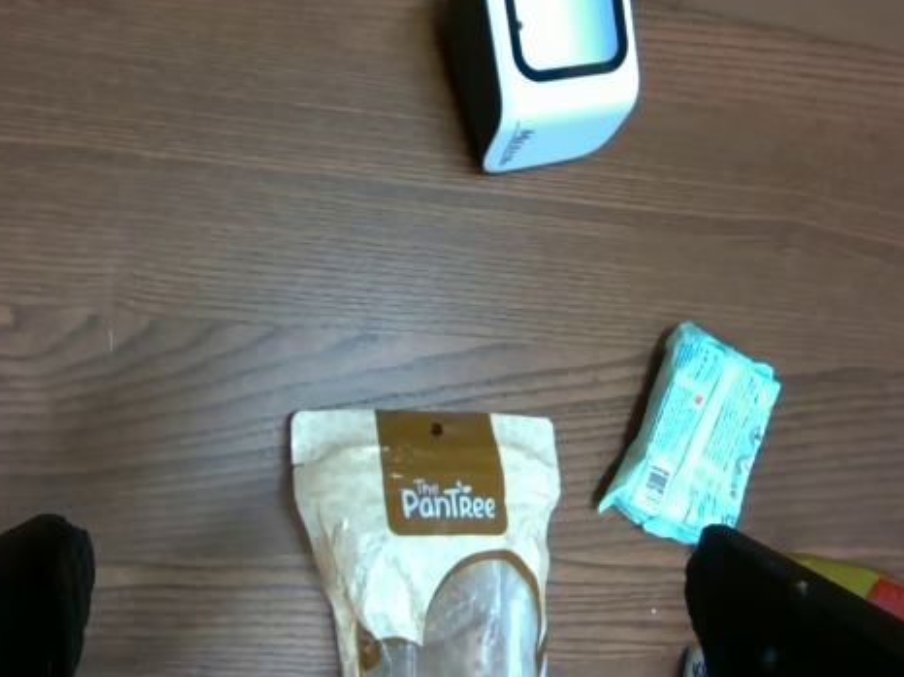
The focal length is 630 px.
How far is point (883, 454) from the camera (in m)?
0.42
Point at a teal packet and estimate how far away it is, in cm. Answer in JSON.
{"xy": [681, 480], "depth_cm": 35.9}
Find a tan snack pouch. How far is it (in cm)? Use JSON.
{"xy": [427, 485], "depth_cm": 31.5}
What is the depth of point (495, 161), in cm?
37.3
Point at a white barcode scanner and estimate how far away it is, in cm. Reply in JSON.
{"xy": [540, 43], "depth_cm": 33.2}
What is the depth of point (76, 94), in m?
0.34
